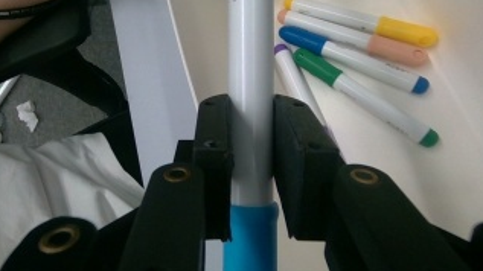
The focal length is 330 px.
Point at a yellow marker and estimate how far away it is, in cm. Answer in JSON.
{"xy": [416, 34], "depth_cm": 26.9}
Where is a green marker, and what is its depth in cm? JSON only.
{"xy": [380, 108], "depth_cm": 27.2}
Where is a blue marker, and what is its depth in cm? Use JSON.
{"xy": [374, 67], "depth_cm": 27.7}
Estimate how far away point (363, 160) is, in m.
0.28
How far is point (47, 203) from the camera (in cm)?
41.4
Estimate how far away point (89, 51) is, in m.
1.34
